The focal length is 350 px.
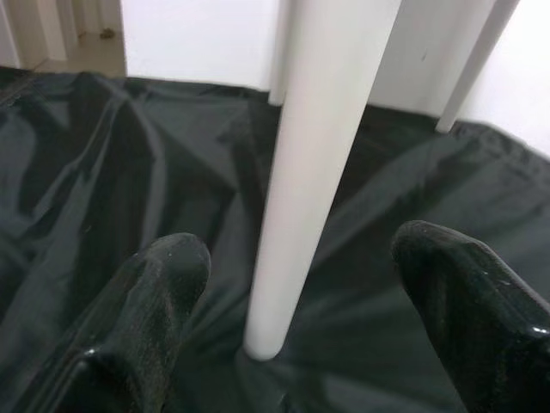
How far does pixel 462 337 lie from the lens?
6.8cm

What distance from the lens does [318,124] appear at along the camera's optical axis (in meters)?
0.131

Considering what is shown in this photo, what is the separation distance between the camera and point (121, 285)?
2.66 inches

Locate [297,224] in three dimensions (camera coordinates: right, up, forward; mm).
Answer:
(9, -10, 156)

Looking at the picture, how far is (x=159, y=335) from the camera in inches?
2.74

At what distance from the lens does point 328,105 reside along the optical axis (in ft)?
0.414

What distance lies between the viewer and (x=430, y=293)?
0.080 m

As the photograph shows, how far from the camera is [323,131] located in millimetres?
132

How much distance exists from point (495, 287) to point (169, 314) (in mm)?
65

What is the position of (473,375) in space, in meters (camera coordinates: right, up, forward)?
(0.038, -0.033, 0.066)

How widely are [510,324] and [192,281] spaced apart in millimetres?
68

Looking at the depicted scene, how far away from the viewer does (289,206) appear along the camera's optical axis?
15.3 centimetres

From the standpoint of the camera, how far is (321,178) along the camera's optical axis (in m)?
0.145

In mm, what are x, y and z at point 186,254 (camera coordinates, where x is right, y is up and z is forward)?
(-22, -13, 87)
